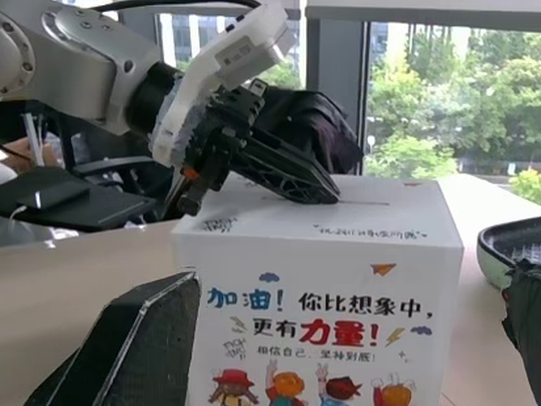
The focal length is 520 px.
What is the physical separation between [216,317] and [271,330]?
0.035 m

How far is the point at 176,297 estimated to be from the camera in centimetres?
8.8

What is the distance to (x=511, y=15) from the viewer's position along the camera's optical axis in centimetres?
72.8

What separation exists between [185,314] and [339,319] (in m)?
0.216

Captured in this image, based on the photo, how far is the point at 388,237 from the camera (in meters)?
0.279

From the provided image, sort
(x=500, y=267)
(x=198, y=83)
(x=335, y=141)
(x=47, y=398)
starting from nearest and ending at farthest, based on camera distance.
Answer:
1. (x=47, y=398)
2. (x=198, y=83)
3. (x=500, y=267)
4. (x=335, y=141)

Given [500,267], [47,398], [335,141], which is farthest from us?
[335,141]

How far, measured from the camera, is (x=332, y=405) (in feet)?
1.054

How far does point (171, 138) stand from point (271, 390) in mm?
169

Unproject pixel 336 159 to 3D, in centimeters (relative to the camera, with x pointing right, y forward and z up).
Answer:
(10.7, 84.0, 6.9)

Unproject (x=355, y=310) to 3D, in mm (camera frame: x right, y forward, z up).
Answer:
(49, 292, -62)

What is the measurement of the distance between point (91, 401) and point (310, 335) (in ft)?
0.837

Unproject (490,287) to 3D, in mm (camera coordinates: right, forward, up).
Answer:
(224, 509, -85)

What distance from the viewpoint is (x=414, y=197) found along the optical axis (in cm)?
33.2

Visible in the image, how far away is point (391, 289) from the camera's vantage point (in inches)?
11.10

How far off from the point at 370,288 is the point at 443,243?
0.154 feet

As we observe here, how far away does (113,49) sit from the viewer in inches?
12.55

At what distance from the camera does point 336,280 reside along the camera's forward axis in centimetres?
28.6

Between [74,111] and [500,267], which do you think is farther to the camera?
[500,267]

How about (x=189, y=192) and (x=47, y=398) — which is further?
(x=189, y=192)

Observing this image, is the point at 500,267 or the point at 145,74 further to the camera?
the point at 500,267

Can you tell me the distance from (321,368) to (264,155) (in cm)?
13.5

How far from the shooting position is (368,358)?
0.302 m
